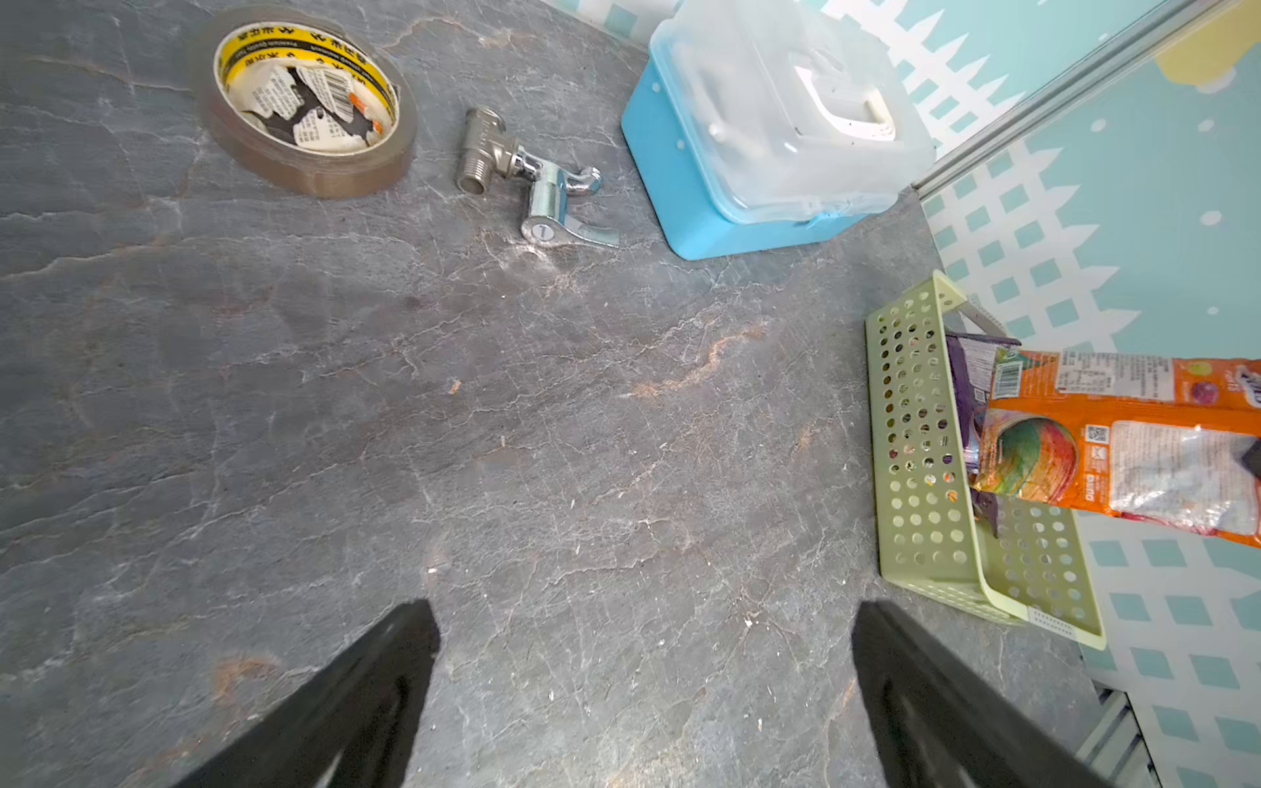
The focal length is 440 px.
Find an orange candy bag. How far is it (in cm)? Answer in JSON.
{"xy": [1114, 433], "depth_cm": 33.9}
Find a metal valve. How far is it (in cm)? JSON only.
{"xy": [492, 152], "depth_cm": 28.7}
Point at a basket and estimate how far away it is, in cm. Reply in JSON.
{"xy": [1009, 578], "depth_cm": 46.4}
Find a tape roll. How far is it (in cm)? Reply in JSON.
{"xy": [251, 37], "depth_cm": 23.4}
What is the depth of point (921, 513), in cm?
37.0
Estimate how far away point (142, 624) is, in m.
0.166
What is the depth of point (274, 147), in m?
0.223
